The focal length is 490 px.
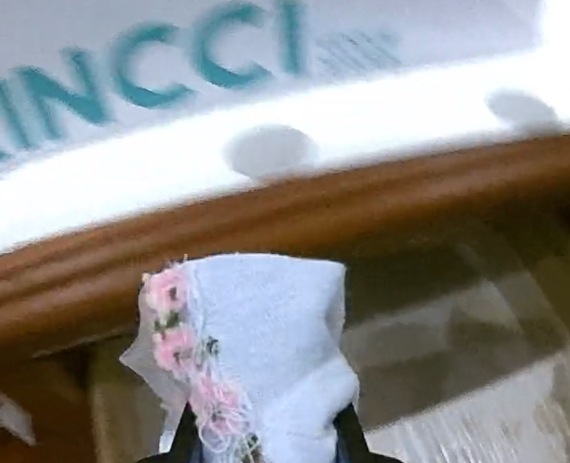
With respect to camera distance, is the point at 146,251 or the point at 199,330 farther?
the point at 146,251

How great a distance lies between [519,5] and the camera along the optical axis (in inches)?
7.38

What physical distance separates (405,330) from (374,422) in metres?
0.078

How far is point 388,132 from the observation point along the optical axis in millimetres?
167

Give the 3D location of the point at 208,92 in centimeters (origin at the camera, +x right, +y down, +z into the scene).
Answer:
(-2.9, -5.5, 18.6)

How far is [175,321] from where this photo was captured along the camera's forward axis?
0.373ft

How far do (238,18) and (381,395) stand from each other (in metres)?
0.268

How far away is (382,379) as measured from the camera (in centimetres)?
33.9

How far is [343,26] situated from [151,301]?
0.422 ft

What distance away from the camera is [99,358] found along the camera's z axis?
28.9 centimetres

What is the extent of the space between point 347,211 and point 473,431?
9.21 inches

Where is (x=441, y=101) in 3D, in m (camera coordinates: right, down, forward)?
(0.060, -0.051, 0.179)

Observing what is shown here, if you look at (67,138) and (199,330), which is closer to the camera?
(199,330)

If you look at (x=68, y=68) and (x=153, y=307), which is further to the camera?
(x=68, y=68)

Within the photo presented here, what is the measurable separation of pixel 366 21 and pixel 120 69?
0.096m

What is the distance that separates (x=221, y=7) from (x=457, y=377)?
0.963 feet

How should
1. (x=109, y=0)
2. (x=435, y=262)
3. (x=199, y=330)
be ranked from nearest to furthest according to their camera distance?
(x=199, y=330) < (x=109, y=0) < (x=435, y=262)

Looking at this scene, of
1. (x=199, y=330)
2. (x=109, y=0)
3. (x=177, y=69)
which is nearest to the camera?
(x=199, y=330)

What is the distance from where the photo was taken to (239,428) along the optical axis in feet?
0.329

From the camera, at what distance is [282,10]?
16.9 cm

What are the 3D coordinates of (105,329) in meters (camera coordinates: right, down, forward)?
(-0.063, 0.034, 0.161)

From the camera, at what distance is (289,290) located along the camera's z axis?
0.382 ft

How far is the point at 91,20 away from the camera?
152mm
